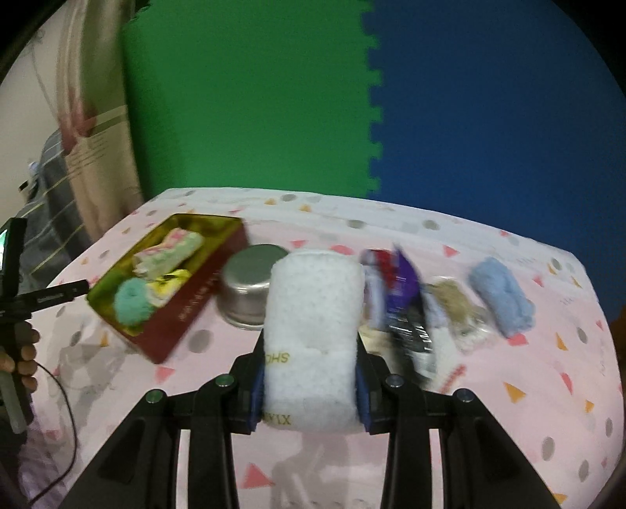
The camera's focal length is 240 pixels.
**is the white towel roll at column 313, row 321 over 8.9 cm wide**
no

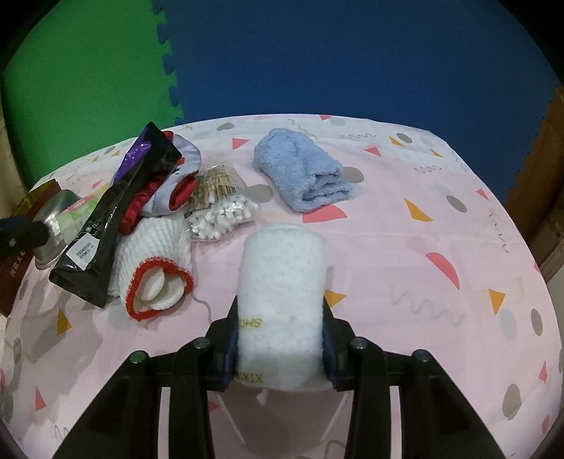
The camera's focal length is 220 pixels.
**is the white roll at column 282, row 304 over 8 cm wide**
no

